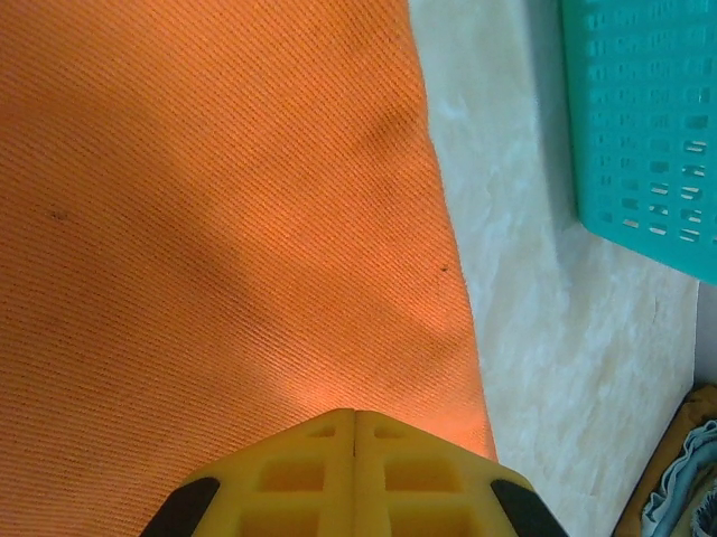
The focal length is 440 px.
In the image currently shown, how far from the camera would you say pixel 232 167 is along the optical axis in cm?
10.3

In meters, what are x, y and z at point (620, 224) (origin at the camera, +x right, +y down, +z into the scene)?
(0.140, -0.025, 0.227)

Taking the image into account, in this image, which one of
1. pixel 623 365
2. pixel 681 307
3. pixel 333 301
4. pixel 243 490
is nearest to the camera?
pixel 243 490

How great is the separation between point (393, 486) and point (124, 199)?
0.256 ft

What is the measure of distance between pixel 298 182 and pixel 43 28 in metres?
0.06

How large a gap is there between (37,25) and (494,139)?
16.5 cm

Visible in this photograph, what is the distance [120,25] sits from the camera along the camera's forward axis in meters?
0.09

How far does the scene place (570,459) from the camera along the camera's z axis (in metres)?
0.33

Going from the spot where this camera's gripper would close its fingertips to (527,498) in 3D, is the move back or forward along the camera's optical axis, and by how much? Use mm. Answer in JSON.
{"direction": "back", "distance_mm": 34}

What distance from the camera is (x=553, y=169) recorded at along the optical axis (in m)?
0.23

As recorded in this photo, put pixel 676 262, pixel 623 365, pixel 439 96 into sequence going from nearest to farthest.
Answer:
pixel 439 96 → pixel 676 262 → pixel 623 365

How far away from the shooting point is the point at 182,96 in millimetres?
93

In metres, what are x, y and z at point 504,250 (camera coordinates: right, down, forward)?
(0.075, -0.011, 0.214)

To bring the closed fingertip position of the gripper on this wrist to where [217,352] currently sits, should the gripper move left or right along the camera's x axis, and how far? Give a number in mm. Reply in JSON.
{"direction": "left", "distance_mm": 35}

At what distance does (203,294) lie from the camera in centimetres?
10.7

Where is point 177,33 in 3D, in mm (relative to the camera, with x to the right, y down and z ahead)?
(-36, -49, 89)

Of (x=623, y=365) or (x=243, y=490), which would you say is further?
(x=623, y=365)

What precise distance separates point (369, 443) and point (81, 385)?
0.07m

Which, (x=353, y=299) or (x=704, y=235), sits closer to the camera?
(x=353, y=299)

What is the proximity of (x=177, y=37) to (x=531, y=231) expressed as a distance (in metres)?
0.19

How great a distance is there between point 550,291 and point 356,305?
0.564 feet

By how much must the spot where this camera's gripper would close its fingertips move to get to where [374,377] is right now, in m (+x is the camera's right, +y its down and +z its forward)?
(0.006, -0.003, 0.037)

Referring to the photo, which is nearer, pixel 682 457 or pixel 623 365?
pixel 623 365

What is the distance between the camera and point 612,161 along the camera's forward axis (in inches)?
8.34

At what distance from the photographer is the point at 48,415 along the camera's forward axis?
0.303 feet

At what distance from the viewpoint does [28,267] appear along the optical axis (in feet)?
0.28

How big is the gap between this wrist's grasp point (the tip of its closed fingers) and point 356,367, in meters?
0.04
